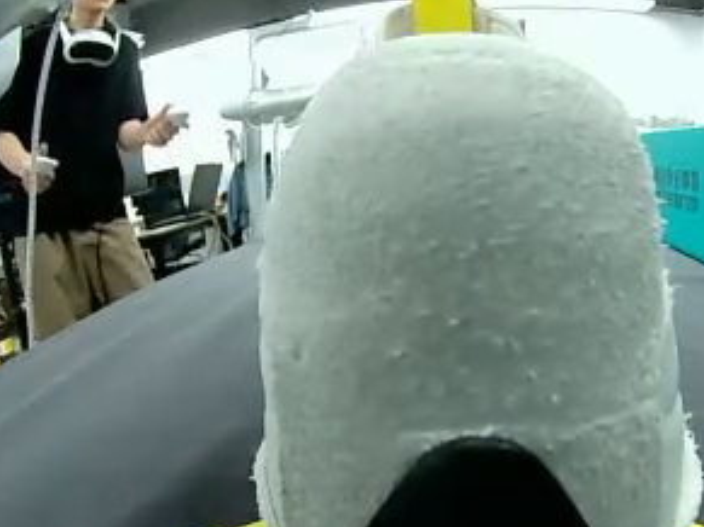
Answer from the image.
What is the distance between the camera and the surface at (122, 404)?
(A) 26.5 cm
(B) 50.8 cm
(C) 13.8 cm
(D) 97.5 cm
A
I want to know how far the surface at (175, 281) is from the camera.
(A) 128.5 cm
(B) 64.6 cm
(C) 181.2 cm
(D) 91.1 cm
B
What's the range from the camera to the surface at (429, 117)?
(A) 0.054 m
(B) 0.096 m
A
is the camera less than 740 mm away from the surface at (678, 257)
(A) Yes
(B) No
A
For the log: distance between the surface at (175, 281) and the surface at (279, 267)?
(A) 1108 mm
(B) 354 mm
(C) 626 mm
C
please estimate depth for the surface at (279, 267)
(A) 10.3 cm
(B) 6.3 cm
B
